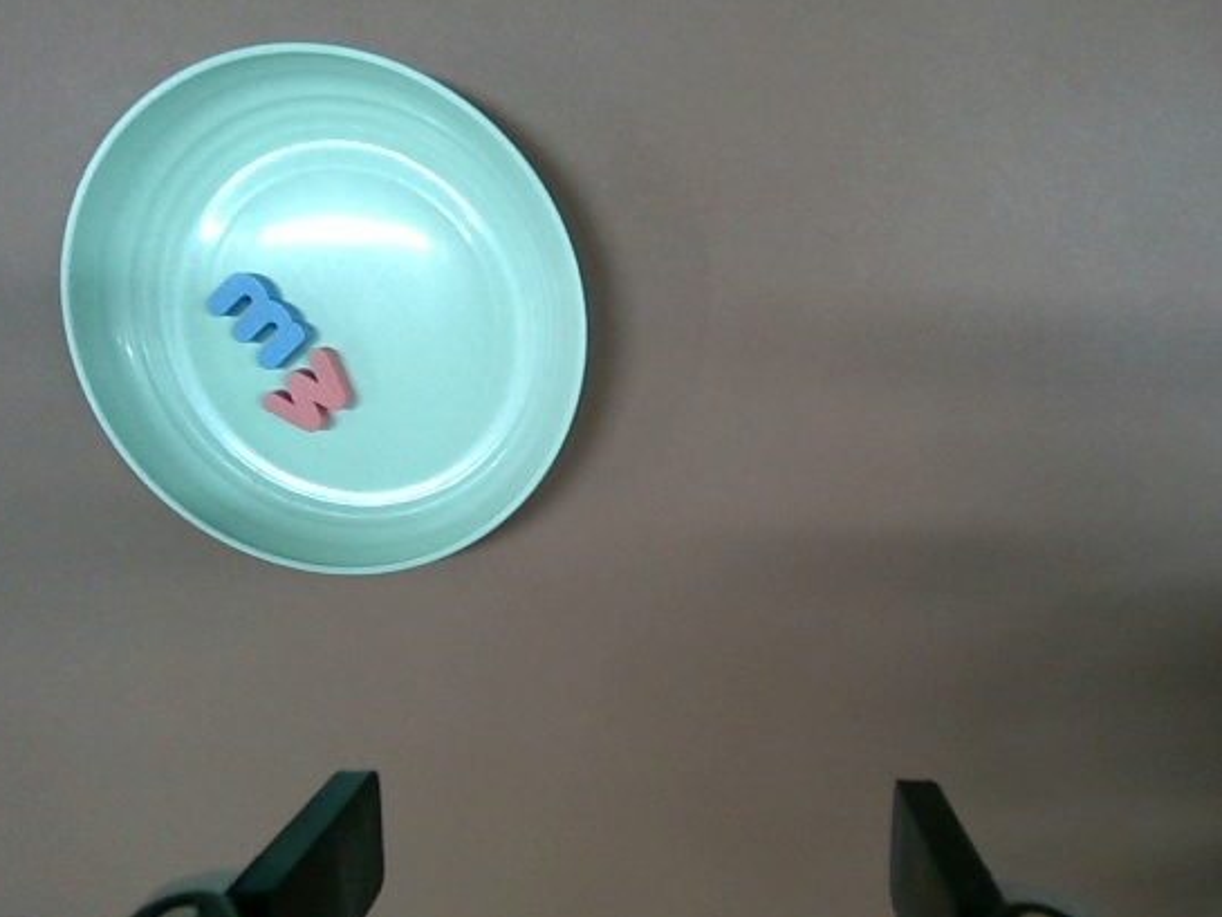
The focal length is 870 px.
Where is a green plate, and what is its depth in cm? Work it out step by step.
Location: (323, 171)
Edges: (322, 45), (322, 570)
Apparent size = 570 - 45 = 525 px
Real size ≈ 19.9 cm
Distance = focal length × real size / apparent size = 870 × 19.9 / 525 = 33.0 cm
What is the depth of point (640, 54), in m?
0.330
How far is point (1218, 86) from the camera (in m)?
0.338
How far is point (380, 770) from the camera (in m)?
0.410
